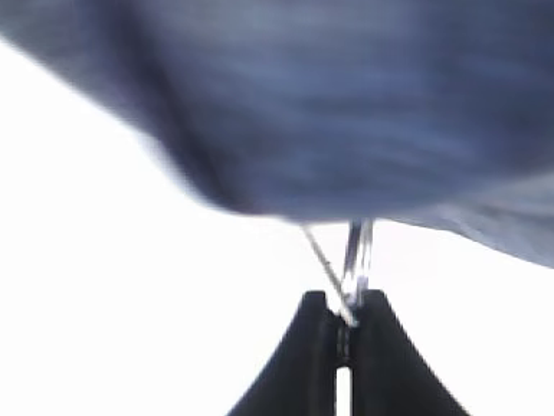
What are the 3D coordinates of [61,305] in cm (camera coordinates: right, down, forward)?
(-8.2, 3.7, 28.2)

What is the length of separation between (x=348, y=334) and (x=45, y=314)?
0.691 feet

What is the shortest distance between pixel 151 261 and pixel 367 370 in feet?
0.581

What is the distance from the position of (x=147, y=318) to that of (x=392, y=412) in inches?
7.51

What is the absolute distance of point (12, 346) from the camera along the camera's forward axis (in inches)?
11.61

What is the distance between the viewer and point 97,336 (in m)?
0.273

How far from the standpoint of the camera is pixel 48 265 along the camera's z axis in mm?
283

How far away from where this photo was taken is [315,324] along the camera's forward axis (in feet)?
0.336

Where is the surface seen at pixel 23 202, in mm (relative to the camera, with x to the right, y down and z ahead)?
(-97, -2, 285)

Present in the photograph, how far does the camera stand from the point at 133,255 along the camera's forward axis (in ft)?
0.862

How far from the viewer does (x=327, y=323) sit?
0.103 metres

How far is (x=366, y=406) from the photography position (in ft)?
0.278

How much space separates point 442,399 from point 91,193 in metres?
0.210

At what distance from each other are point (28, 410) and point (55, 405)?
0.014 metres

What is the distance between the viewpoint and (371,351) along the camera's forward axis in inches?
3.73

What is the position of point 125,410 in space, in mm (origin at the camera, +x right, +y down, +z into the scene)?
(-54, 74, 267)

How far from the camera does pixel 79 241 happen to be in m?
0.275
